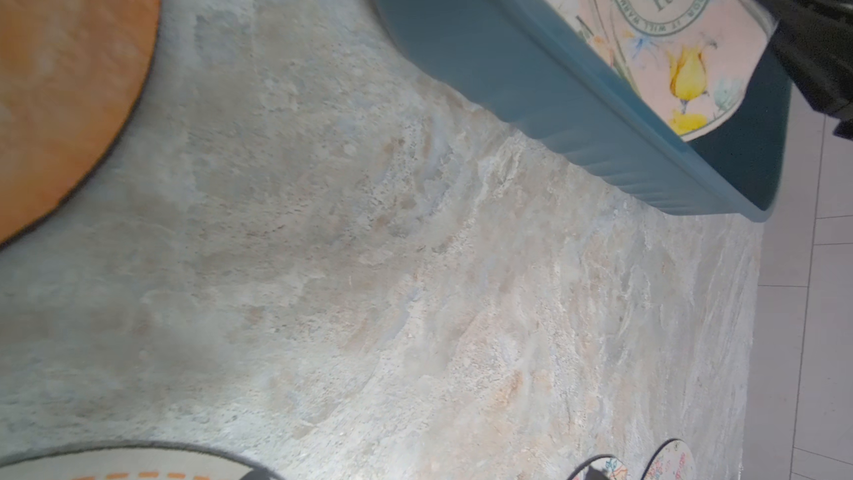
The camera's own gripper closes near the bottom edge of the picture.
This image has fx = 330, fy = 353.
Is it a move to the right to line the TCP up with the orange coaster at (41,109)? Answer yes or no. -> no
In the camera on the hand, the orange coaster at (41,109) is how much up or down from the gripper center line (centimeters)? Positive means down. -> -8.7
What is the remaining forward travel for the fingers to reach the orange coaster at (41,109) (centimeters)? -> 3.8
